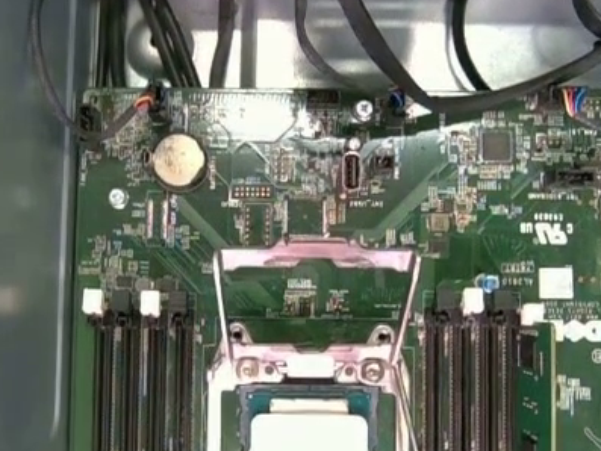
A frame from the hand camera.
<question>Which of the motherboard near (253, 136) and the surface at (8, 256) is the camera farther from?</question>
<answer>The motherboard near (253, 136).</answer>
<question>Give the 3D distance separating the motherboard near (253, 136) and the raised load plate near (315, 289). Answer in cm.</question>
<answer>6.4 cm.</answer>
<question>Estimate the camera's range to the surface at (367, 307). Answer in cm.</question>
<answer>23.0 cm.</answer>
<question>Let me know the depth of the raised load plate near (315, 289). Answer in cm.</question>
<answer>23.0 cm.</answer>
<question>Is the surface at (308, 218) more in the foreground than the surface at (35, 323)?</question>
<answer>Nope.</answer>
<question>What's the distance between the surface at (367, 307) and the surface at (191, 335)? Answer in cm.</question>
<answer>6.8 cm.</answer>
<question>What's the z-distance of the surface at (140, 97) from the camera? Answer in cm.</question>
<answer>21.5 cm.</answer>
<question>What's the depth to the surface at (191, 335)? Answer in cm.</question>
<answer>22.4 cm.</answer>
